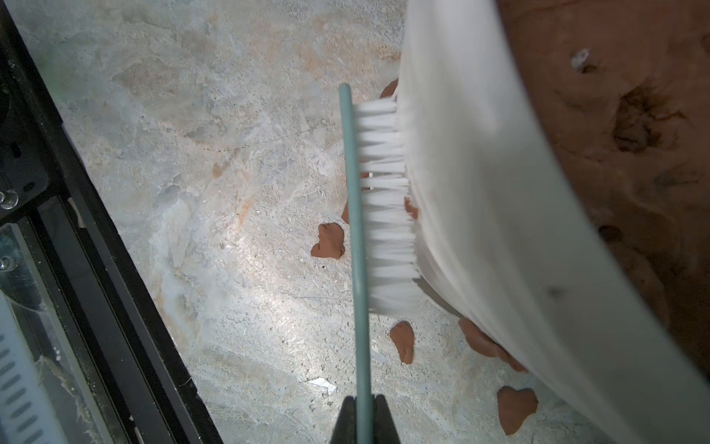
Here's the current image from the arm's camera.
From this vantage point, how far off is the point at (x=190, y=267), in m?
Approximately 0.204 m.
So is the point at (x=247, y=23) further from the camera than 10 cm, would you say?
Yep.
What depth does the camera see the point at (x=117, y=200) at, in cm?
Approximately 20.8 cm.
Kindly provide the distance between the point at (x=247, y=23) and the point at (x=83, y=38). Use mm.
Approximately 142 mm.
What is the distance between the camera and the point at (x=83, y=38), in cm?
Approximately 20.9 cm.
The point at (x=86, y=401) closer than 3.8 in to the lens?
Nope.
